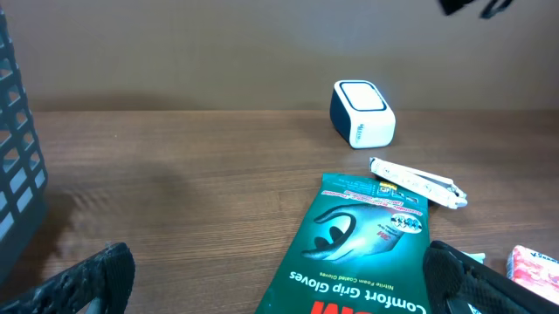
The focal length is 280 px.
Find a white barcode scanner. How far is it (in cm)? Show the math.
Position in the image: (362, 114)
Opposite edges: (330, 114), (393, 114)
Span in pixels = 393 − 330 = 63 px
Real span ≈ 11.2 cm
Distance = focal length × real span ÷ span in pixels = 280 × 11.2 ÷ 63 = 49.8 cm
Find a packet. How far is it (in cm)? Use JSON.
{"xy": [350, 273], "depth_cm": 25.5}
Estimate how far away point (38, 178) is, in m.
0.290
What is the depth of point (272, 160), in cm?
44.9
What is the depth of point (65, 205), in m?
0.332
